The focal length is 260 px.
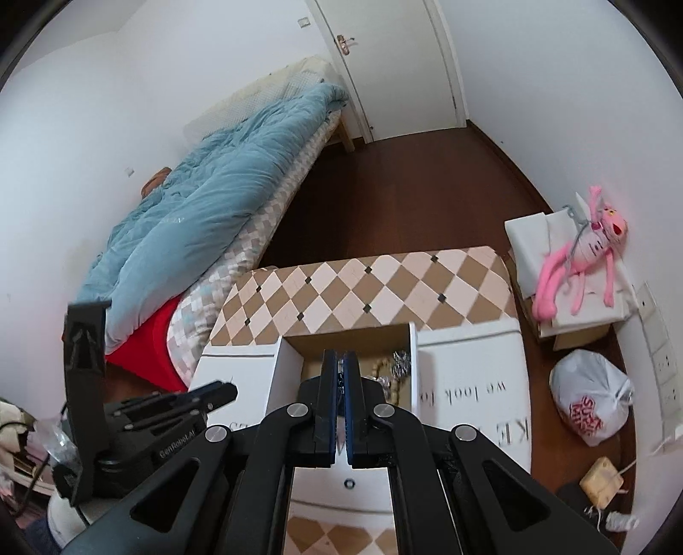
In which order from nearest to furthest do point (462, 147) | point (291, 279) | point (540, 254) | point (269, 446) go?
1. point (269, 446)
2. point (291, 279)
3. point (540, 254)
4. point (462, 147)

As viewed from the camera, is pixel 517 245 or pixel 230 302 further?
pixel 517 245

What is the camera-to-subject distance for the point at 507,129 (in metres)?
1.055

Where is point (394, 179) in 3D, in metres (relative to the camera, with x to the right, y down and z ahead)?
(0.347, -0.700, 1.540)

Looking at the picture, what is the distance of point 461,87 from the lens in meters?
1.507

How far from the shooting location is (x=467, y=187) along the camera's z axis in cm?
127.1

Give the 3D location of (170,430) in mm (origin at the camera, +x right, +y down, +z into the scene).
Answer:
(-97, 81, 112)

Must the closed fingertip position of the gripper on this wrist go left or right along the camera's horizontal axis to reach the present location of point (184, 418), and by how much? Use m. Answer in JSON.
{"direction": "left", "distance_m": 0.101}

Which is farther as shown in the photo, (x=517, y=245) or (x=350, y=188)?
(x=350, y=188)

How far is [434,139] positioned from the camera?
5.817ft

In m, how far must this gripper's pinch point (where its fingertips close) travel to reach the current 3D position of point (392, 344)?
0.227

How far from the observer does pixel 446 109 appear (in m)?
1.713

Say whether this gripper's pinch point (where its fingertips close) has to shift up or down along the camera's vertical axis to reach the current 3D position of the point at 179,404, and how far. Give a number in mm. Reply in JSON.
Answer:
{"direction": "down", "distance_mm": 57}

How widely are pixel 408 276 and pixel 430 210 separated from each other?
95.8 cm

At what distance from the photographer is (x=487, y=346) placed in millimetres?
314

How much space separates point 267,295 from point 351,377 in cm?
46.2

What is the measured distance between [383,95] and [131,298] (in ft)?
7.297

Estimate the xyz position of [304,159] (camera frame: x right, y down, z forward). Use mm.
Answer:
(-161, -608, 1110)

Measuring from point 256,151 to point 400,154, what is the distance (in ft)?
4.285

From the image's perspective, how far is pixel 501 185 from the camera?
119.5 centimetres

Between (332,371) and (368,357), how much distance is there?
0.275 m

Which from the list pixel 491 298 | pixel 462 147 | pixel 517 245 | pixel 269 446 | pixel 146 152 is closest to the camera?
pixel 269 446

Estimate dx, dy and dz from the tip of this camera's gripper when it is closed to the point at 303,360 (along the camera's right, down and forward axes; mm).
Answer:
(-57, 73, 273)

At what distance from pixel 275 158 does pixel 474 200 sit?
0.993m

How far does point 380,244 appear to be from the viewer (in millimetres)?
1216

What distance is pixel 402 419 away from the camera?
7.3 cm
